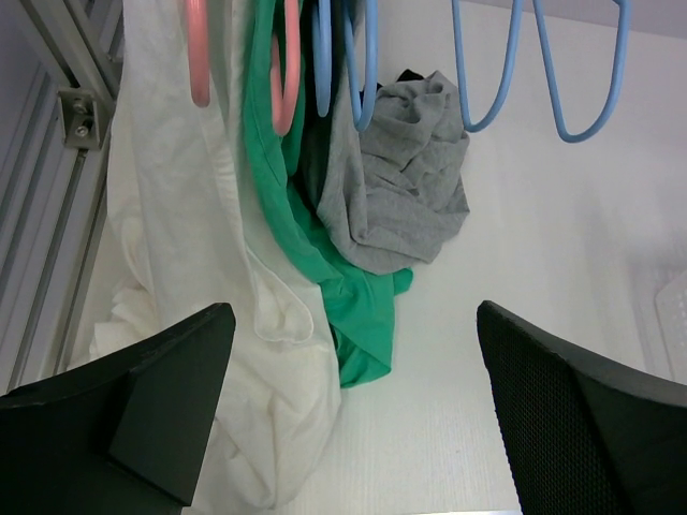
Q: Depth reading at point (663, 176)?
A: 0.594 m.
Q: How do point (616, 391) and point (322, 322) compare, which is closer to the camera?
A: Point (616, 391).
Q: What's the length of the vector from point (264, 303) to point (616, 391)?
A: 0.260 m.
Q: ok so point (264, 303) and point (181, 371), which one is further away from the camera in this shot
A: Point (264, 303).
Q: From the camera, how far is point (290, 177)?
A: 0.346 m.
Q: camera to point (215, 498) distance pls
A: 0.333 m.
